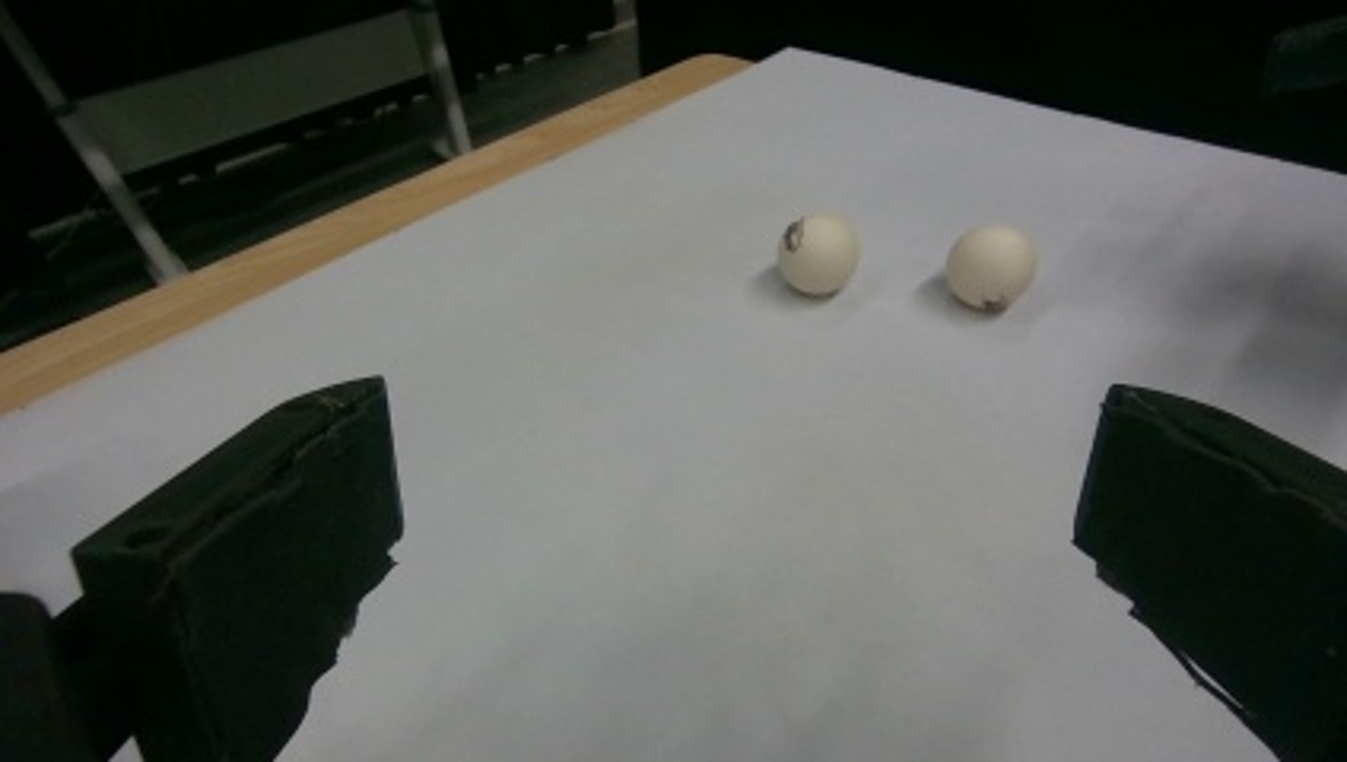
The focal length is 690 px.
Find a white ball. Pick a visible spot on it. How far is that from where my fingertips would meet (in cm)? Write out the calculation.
Where the fingertips would meet: at (732, 427), depth ~ 11.4 cm
White ball: at (821, 246), depth ~ 32.9 cm
Ahead = object depth - fingertip depth = 32.9 - 11.4 = 21.5 cm
Right of the fingertips ~ 6.1 cm
Down from the fingertips ~ -7.2 cm
Total distance = sqrt(ahead**2 + right**2 + down**2) = sqrt(21.5**2 + 6.1**2 + (-7.2)**2) = 23.5 cm
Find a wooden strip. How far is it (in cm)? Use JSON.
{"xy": [77, 350], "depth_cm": 38.5}
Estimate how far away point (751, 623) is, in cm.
22.6
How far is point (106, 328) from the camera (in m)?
0.400
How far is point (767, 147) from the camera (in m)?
0.481
